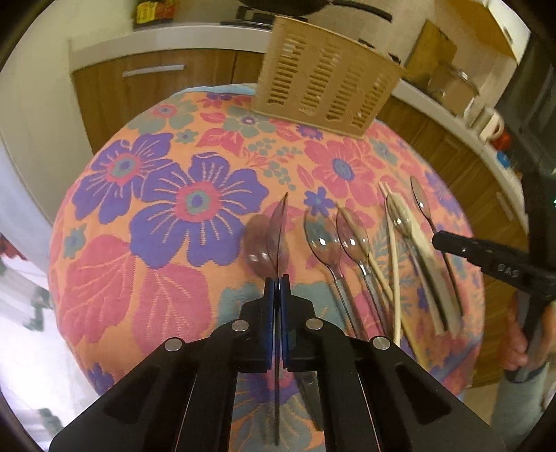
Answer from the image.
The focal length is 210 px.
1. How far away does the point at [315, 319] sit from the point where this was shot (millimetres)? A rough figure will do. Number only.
81
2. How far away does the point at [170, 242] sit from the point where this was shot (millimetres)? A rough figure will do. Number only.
146
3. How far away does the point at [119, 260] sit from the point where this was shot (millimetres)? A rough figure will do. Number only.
126
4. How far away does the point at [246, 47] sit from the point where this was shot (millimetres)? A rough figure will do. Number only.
301
